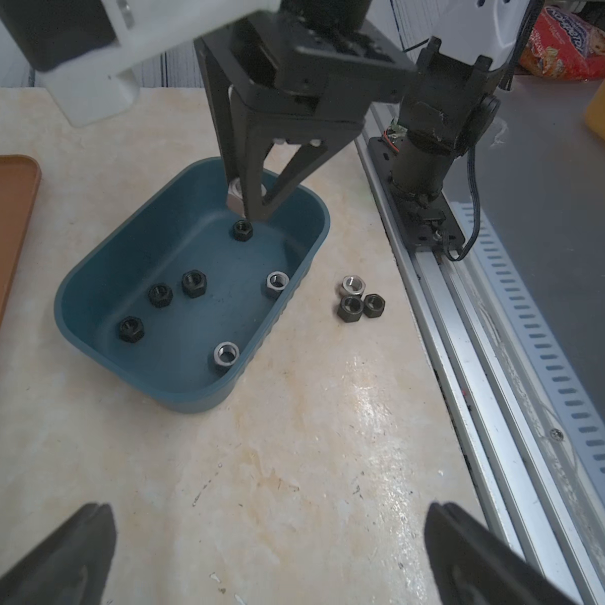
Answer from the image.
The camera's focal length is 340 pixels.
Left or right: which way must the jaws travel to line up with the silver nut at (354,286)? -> right
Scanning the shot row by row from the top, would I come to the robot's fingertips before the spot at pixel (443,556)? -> yes
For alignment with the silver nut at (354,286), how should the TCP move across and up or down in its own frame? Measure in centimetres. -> 10.0 to the right, 4.4 down
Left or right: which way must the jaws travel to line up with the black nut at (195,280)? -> left
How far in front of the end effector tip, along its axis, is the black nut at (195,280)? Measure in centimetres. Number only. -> 26.6
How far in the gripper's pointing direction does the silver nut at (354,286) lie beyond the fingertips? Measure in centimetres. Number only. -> 27.1
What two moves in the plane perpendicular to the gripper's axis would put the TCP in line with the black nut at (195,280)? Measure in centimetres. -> 6.5 to the left, 3.5 down
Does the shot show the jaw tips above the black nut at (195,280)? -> no
